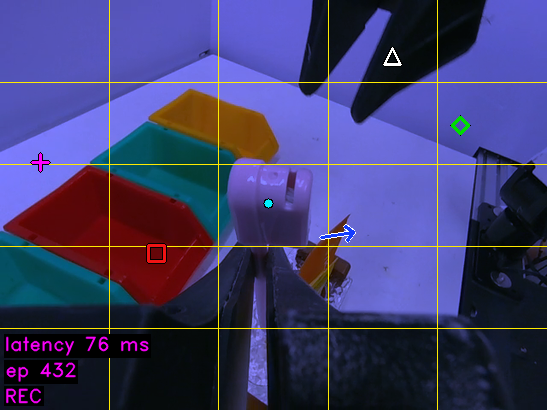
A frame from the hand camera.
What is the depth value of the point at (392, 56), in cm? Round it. 17
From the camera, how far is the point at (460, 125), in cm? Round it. 74
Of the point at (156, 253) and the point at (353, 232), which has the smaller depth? point at (156, 253)
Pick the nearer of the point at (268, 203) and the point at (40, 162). point at (268, 203)
